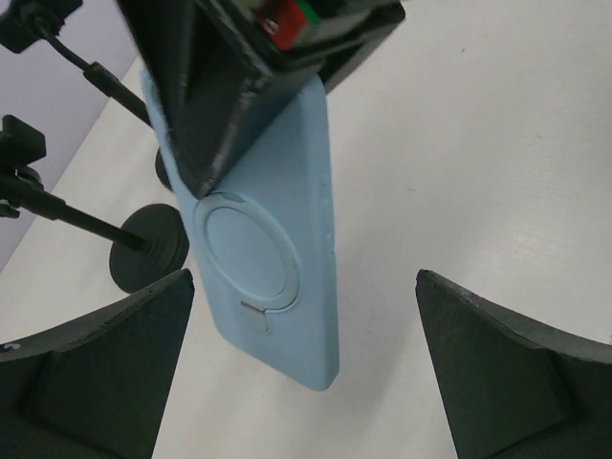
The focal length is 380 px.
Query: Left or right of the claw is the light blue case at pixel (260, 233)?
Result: The light blue case at pixel (260, 233) lies to the gripper's left.
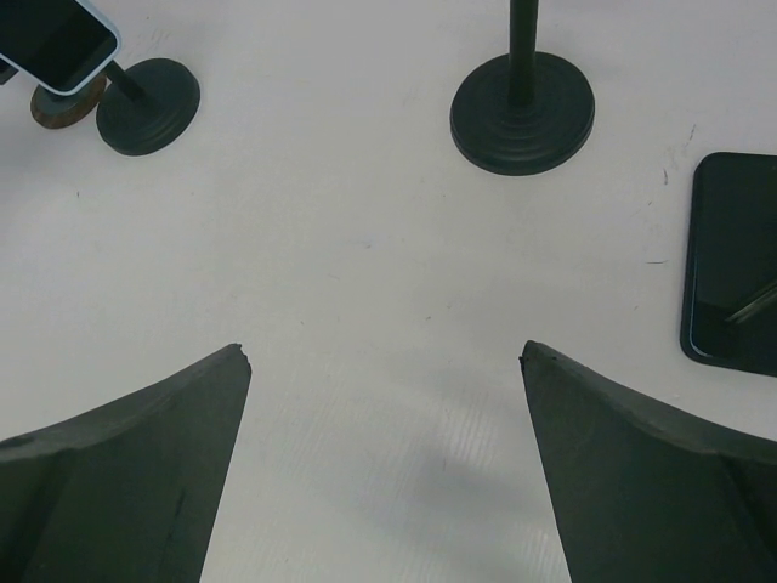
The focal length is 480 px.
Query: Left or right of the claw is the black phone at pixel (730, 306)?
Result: The black phone at pixel (730, 306) lies to the gripper's right.
